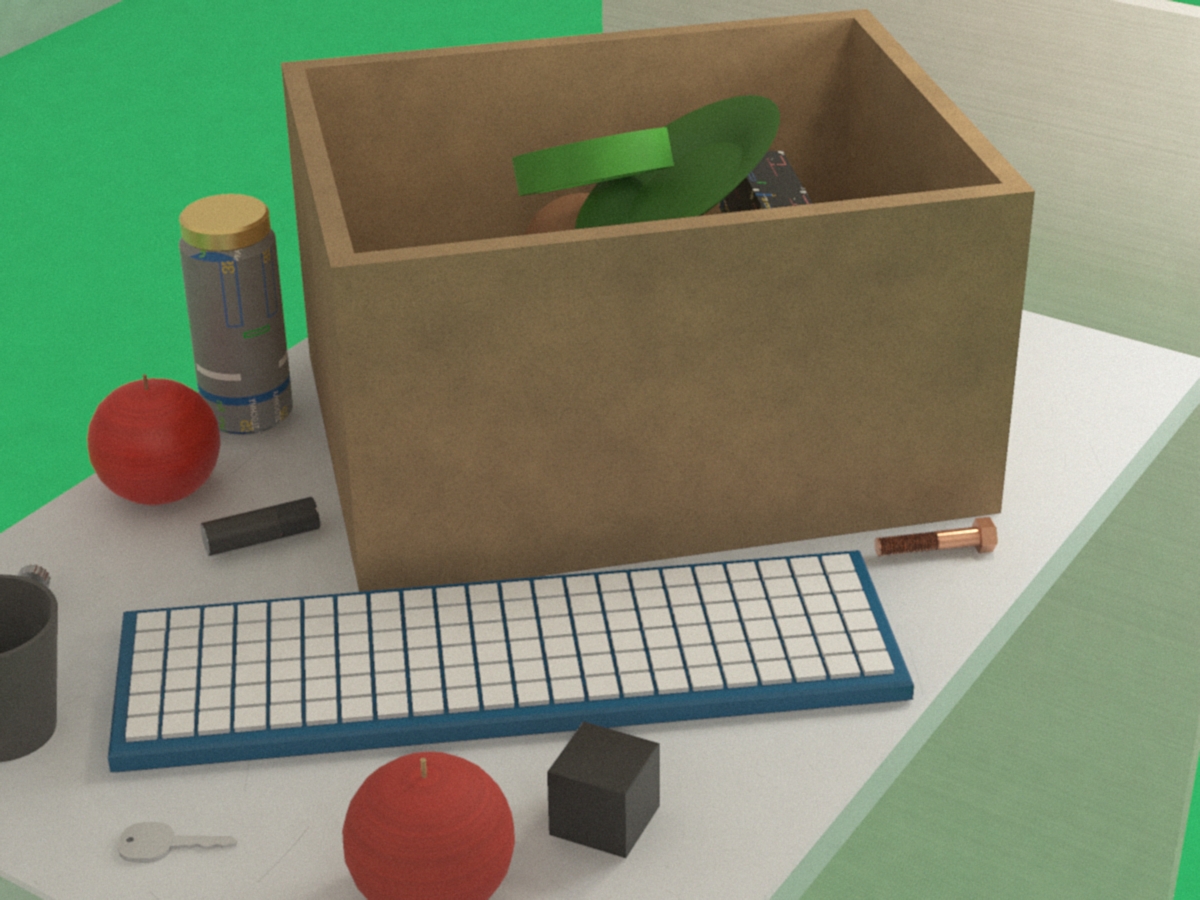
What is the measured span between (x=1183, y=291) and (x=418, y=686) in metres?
0.722

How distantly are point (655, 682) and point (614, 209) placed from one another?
33.8 centimetres

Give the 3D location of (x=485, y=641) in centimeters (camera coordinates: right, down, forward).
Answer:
(-6.4, 10.7, 119.3)

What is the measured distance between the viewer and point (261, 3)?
15.552 ft

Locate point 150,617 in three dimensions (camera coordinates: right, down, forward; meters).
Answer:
(-0.257, 0.096, 1.215)

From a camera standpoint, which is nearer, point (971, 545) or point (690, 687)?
point (690, 687)

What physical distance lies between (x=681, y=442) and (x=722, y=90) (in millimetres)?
318

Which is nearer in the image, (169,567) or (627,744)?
(627,744)

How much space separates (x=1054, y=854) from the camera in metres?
1.907

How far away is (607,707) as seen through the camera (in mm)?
1146

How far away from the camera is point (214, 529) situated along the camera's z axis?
4.218ft

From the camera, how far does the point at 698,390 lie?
1229 millimetres

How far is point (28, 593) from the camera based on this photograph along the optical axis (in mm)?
1148

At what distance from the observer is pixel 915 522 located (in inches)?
51.74

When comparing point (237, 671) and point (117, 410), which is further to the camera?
point (117, 410)

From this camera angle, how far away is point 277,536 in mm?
1301

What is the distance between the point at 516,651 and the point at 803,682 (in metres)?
0.160
